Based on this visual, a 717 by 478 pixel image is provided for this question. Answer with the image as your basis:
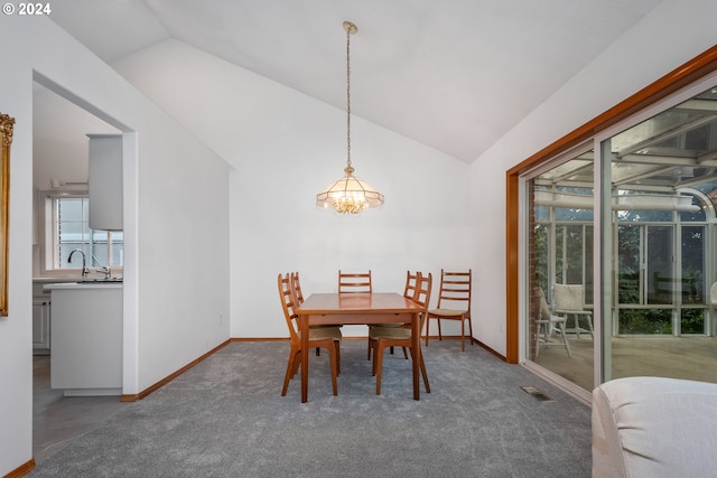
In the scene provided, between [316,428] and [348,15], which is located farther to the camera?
[348,15]

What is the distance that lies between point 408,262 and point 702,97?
3.45 metres

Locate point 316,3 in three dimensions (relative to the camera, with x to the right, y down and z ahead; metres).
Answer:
(-0.38, -2.10, 3.04)

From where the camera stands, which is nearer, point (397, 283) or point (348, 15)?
point (348, 15)

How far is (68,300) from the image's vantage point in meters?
2.81

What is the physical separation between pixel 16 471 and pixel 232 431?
1048 mm

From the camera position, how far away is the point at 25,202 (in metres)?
1.86

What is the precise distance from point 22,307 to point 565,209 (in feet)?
12.9

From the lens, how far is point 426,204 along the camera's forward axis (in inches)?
194

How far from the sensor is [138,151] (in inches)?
112

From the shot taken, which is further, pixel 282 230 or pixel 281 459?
pixel 282 230

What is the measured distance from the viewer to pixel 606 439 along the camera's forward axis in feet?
3.01

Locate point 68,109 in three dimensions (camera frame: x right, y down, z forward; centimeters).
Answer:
(-406, -182, 477)

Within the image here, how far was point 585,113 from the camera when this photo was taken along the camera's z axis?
248 cm

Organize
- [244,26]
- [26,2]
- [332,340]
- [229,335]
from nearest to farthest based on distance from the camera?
[26,2], [332,340], [244,26], [229,335]

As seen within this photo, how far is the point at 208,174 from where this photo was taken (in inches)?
165

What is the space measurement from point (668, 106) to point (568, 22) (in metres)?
0.78

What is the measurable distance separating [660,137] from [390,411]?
253 centimetres

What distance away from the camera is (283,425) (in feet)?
7.52

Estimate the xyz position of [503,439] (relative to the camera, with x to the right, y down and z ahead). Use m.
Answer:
(0.90, 1.24, 2.10)

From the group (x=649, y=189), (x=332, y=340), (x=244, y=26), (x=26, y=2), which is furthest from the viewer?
(x=244, y=26)

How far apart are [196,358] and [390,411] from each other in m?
2.38

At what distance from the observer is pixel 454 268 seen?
4.90 meters
